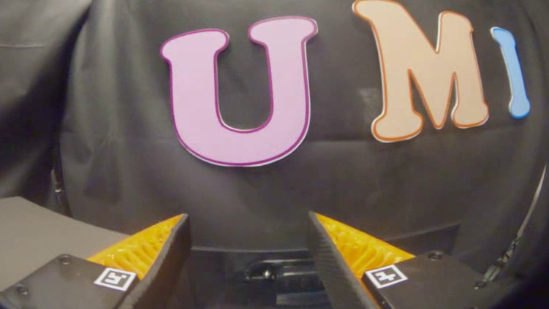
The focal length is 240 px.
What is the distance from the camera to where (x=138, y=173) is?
0.466 meters

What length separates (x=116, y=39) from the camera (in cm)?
44.0

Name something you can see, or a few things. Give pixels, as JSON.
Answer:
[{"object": "dark washing machine", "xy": [270, 297]}]

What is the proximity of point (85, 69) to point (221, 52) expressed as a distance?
392 millimetres

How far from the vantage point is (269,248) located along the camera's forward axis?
466mm

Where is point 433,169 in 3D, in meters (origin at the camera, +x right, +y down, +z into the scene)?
(0.335, 0.050, 0.427)

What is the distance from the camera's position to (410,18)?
39.1cm

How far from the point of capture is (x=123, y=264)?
0.080m

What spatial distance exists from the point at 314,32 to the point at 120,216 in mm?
640

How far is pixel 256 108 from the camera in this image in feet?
1.417

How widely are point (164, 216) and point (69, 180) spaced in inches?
12.51

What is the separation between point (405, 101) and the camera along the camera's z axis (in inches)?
16.17

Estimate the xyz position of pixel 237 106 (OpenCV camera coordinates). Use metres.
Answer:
(-0.068, -0.103, 0.435)

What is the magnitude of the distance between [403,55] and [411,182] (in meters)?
0.295

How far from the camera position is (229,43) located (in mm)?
422
